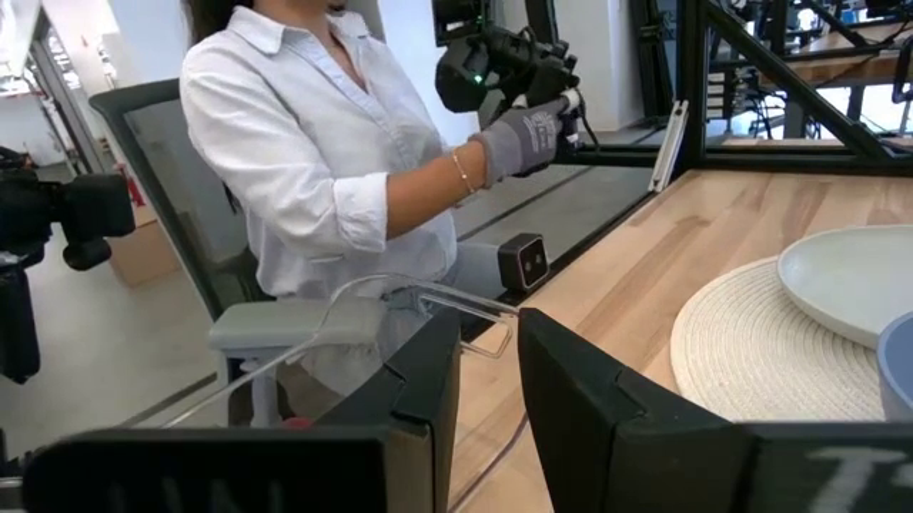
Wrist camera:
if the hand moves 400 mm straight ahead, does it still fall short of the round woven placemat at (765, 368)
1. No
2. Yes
1.

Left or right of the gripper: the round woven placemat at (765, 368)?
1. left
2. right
2.

